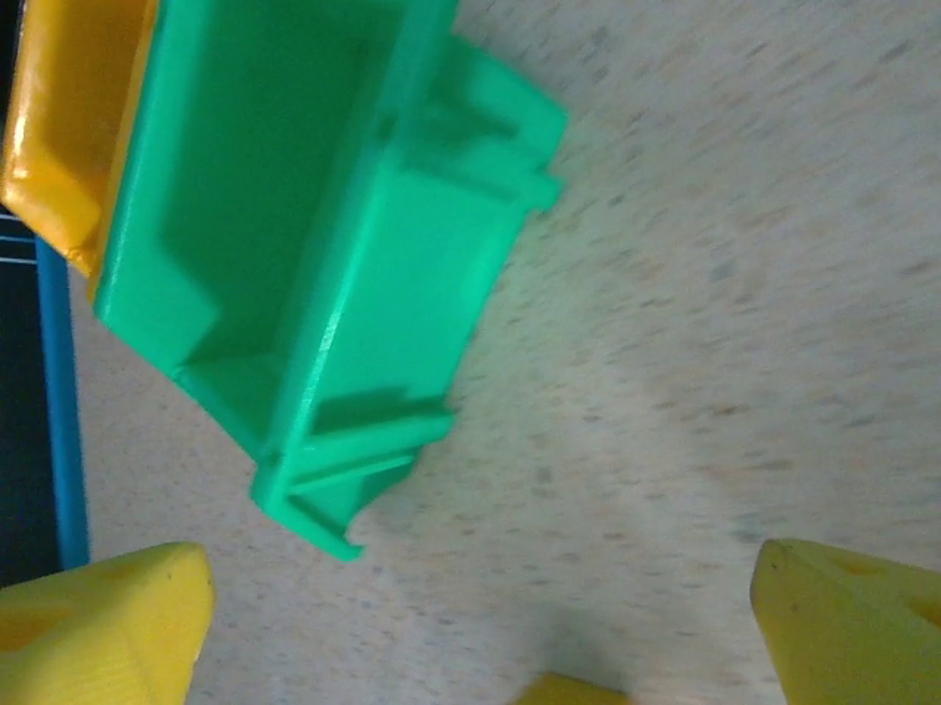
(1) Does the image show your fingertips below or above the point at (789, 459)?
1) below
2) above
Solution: 1) below
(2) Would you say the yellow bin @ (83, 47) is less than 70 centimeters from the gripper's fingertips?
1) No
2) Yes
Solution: 2) Yes
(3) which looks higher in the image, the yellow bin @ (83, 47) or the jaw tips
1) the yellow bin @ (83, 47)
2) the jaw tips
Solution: 1) the yellow bin @ (83, 47)
